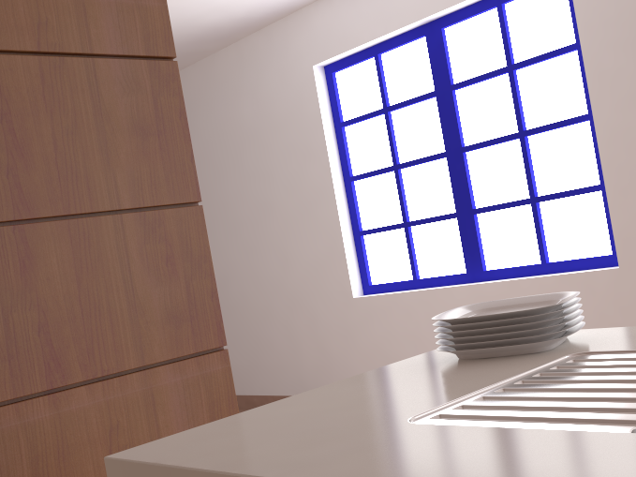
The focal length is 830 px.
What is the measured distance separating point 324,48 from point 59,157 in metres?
3.20

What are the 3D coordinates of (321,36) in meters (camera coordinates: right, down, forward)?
(0.02, -1.21, 5.00)

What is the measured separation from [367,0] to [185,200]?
9.31 ft

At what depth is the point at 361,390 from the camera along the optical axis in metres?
1.22

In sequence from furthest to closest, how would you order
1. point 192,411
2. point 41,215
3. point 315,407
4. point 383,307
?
point 383,307, point 192,411, point 41,215, point 315,407

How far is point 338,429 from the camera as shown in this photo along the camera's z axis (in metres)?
0.98

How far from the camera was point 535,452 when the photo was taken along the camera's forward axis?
742 mm

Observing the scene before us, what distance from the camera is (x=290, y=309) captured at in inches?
216

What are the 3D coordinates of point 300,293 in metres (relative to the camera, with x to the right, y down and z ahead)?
(-0.12, 0.36, 5.40)

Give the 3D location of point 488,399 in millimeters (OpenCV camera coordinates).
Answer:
(213, 202, 1038)

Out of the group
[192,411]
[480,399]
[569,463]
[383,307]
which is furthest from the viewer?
[383,307]

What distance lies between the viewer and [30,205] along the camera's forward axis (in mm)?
1936

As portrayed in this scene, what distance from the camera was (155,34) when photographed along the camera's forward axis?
2.24 meters

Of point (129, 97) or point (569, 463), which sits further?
point (129, 97)

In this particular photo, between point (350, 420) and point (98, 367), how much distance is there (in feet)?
3.73

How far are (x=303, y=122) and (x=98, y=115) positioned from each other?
3.17 meters

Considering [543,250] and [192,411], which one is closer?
[192,411]

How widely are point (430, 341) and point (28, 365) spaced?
308 centimetres

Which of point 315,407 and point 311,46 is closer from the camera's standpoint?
point 315,407

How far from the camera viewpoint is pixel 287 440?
96 cm

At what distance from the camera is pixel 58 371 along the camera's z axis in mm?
1926

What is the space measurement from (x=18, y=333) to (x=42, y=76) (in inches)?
24.4

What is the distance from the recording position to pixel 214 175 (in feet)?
19.4
